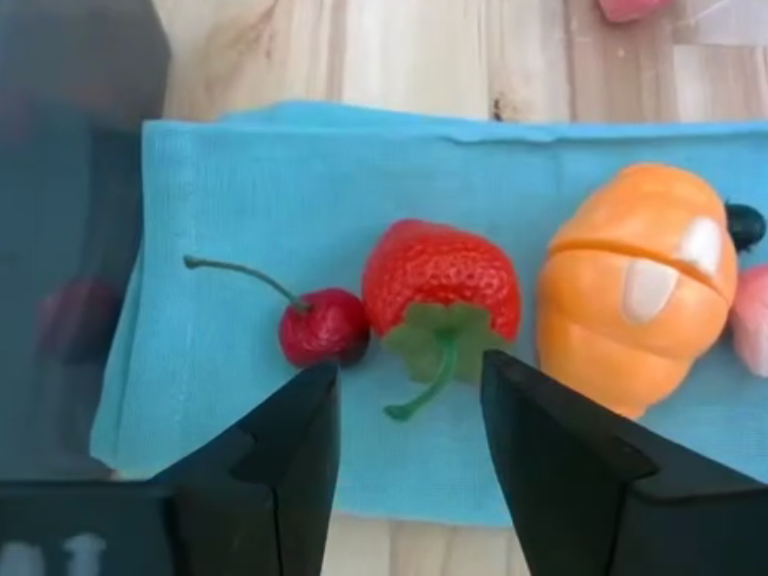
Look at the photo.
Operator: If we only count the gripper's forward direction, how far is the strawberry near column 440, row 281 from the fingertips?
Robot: 16 mm
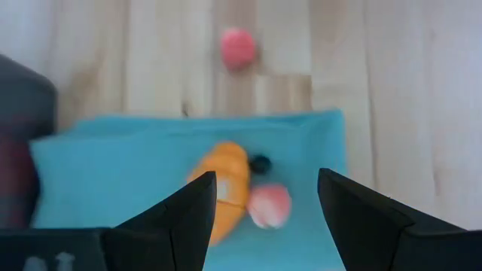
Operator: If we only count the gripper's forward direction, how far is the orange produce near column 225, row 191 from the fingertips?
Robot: 35 mm
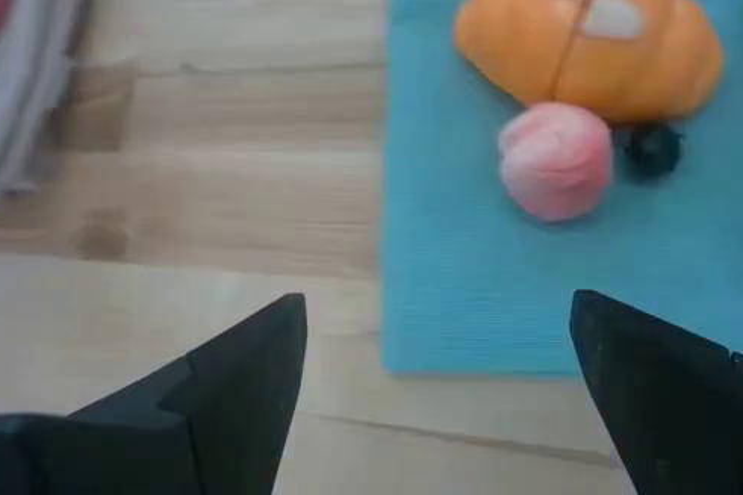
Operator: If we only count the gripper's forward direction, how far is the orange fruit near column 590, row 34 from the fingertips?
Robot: 33 mm
